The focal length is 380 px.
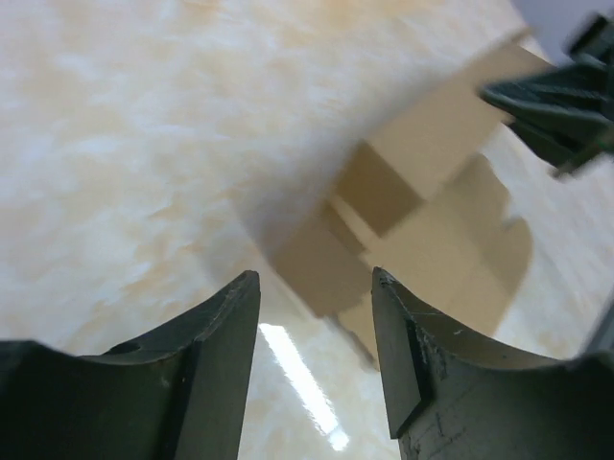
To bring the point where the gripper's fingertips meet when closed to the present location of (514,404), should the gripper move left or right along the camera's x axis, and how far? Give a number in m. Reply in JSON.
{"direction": "right", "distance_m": 0.025}

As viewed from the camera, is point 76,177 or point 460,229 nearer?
point 76,177

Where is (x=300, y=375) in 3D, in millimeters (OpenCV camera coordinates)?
(-7, 93, 241)

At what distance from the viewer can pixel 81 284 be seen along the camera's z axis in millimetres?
199

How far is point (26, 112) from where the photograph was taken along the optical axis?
21.3 centimetres

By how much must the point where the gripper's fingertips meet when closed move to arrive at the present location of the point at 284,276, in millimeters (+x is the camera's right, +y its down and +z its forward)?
(-20, 12, 108)

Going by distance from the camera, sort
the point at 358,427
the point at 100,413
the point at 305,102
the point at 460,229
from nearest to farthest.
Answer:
the point at 100,413
the point at 358,427
the point at 305,102
the point at 460,229

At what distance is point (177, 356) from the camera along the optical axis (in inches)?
2.59

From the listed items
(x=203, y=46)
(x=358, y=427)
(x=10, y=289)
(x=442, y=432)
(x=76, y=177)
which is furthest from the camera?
(x=203, y=46)

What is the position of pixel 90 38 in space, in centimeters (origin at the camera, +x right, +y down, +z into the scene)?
(-14.6, -12.7, 24.4)

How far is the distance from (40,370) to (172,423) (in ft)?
0.105

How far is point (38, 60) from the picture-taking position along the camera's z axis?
8.84 inches

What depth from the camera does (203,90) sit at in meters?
0.273

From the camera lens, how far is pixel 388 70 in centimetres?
38.4

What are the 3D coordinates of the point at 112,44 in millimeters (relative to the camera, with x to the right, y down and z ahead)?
(-135, -126, 251)

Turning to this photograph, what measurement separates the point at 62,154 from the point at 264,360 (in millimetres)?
171

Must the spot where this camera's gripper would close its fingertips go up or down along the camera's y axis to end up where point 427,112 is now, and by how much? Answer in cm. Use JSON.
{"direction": "up", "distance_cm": 9.4}

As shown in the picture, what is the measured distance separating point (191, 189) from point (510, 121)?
0.228 meters

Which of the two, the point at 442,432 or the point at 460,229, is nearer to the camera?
the point at 442,432

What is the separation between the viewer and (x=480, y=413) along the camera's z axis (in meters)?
0.055

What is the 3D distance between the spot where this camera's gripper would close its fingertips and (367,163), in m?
0.091

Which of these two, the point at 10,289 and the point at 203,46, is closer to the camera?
the point at 10,289

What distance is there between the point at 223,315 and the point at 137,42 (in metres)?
0.245

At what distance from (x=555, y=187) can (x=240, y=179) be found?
16.52 inches

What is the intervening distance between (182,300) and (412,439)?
16.8 cm

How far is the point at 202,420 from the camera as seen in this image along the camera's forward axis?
7.6 centimetres

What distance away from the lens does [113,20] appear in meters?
0.256
